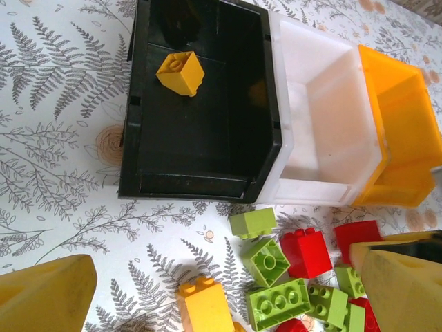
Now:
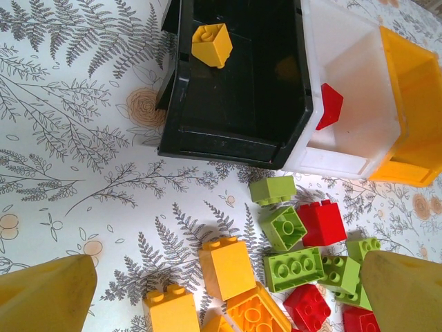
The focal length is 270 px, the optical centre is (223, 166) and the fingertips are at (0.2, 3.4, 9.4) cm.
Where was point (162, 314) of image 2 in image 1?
out of view
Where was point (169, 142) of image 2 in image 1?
[128, 186]
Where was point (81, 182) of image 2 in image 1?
[48, 232]
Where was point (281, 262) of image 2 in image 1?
[264, 297]
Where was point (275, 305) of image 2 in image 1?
out of view
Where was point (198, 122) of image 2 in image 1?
[167, 158]
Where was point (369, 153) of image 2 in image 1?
[351, 179]
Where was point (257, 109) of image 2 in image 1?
[231, 137]
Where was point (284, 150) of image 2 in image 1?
[254, 185]
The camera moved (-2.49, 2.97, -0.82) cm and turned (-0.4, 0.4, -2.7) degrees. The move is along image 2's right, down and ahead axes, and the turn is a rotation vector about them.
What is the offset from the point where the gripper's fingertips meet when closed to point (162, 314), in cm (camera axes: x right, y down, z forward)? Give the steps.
Same point in image 1: out of view, so can't triangulate
Depth: about 18.2 cm
Right of the camera: about -4.2 cm
Down from the camera: about 10.1 cm
Offset = (right, down, depth) - fingertips = (-4.2, 10.1, 18.2) - (0.2, 3.4, 9.4) = (-4.4, 6.7, 8.8) cm
Between the fingers? no
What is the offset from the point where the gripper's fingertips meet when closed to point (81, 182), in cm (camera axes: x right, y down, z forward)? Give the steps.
Same point in image 1: (48, 232)
Lens distortion: small
Without the rotation = (48, 232) rotated by (0.4, -0.4, 2.7) degrees = (43, 222)
Disparity in y = 222 - 182 = 40 px
Pixels from centre = 222 - 166 = 56 px
Depth = (focal length * move down - pixels from centre * move ahead) / disparity = (270 * 2.97 - 56 * (-0.82)) / 40 = (801.9 - (-45.92)) / 40 = 847.82 / 40 = 21.2 cm
Right of the camera = (x - centre x) * depth / focal length = (81 - 223) * 21.2 / 270 = -11.1 cm
Down from the camera = (y - centre y) * depth / focal length = (182 - 166) * 21.2 / 270 = 1.3 cm
Offset = (right, down, depth) - fingertips = (-11.1, 1.3, 21.2) - (0.2, 3.4, 9.4) = (-11.3, -2.1, 11.8) cm
Between the fingers? no
